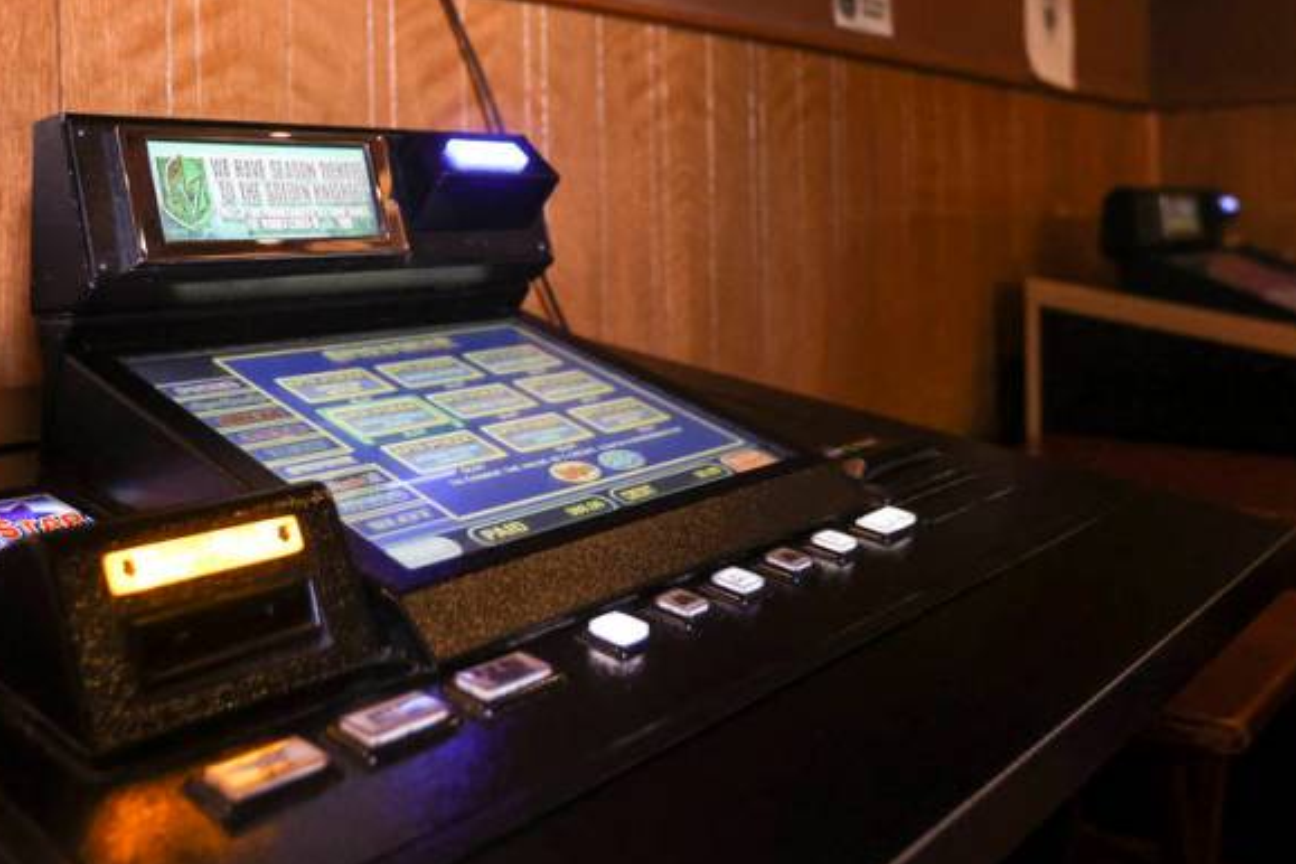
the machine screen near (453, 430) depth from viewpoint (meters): 0.801
